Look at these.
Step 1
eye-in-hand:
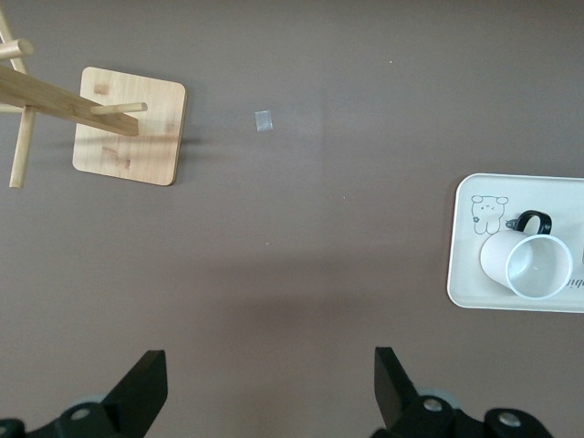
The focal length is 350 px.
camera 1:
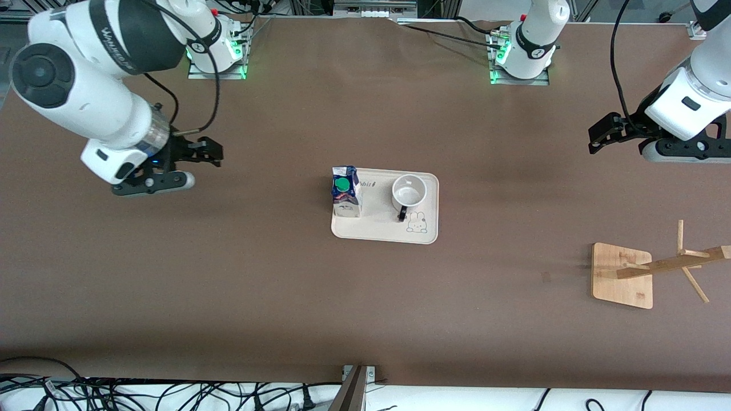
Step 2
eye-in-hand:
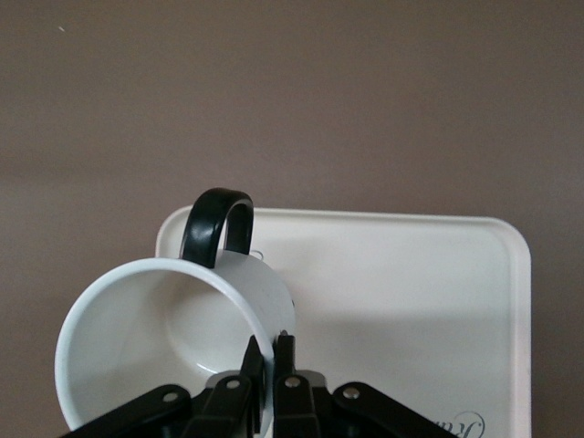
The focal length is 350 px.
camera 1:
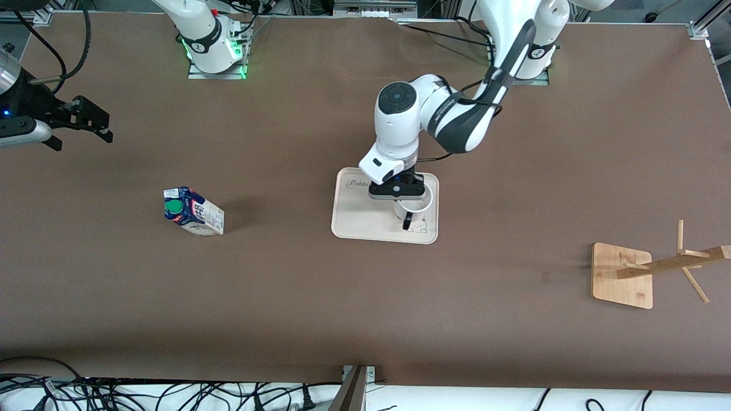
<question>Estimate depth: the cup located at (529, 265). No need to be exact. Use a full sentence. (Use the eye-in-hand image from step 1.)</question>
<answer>The camera is separated from the cup located at (529, 265) by 576 millimeters.</answer>
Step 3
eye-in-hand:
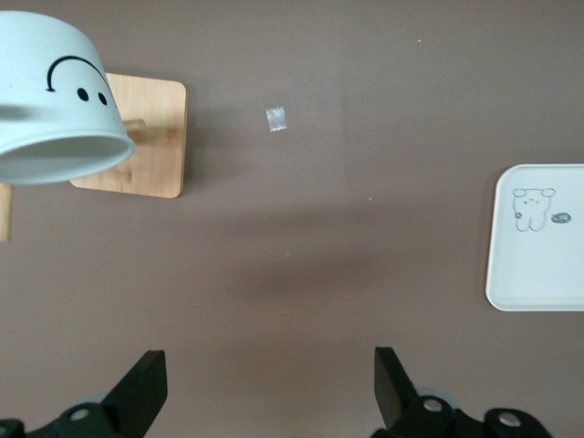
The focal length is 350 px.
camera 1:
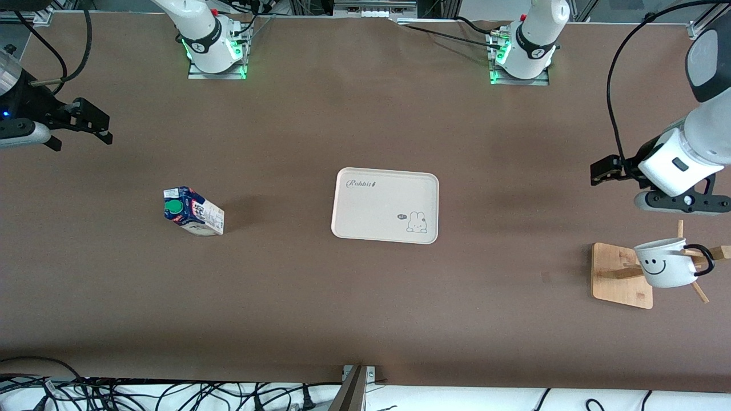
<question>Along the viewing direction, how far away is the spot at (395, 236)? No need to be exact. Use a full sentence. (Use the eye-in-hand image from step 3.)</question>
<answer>Seen from the camera, the spot at (395, 236) lies at a depth of 520 millimeters.</answer>
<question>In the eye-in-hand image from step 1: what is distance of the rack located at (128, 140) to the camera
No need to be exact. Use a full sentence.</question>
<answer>The image puts the rack located at (128, 140) at a depth of 549 millimeters.</answer>
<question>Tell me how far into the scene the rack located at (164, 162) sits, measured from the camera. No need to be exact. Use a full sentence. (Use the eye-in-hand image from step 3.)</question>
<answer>Relative to the camera, the rack located at (164, 162) sits at a depth of 495 millimeters.</answer>
